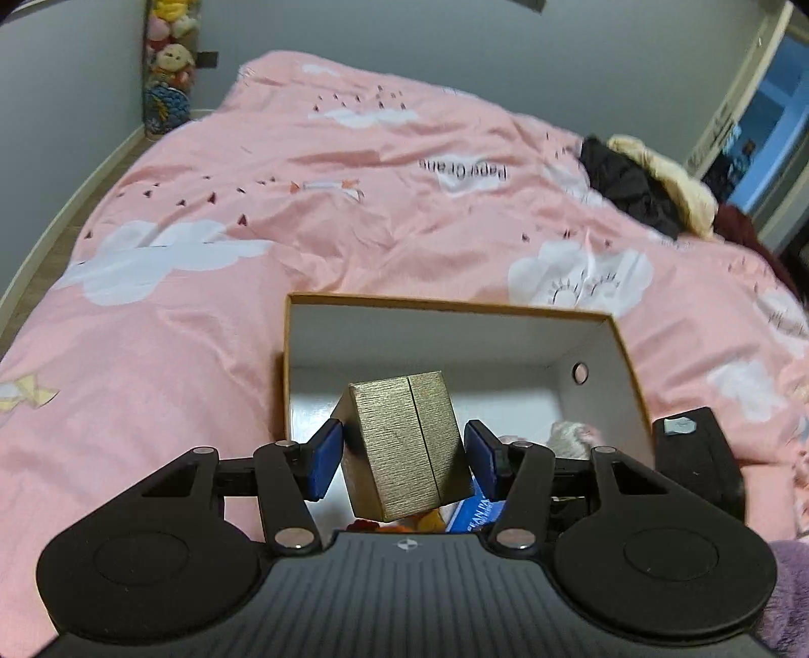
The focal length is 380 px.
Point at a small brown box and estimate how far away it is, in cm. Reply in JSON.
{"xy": [403, 455], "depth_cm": 12.9}
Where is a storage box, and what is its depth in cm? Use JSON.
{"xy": [518, 368], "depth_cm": 40.4}
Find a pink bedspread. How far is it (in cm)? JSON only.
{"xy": [122, 353], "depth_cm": 18.5}
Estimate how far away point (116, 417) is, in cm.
15.6
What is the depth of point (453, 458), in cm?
13.4
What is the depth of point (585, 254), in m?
0.48
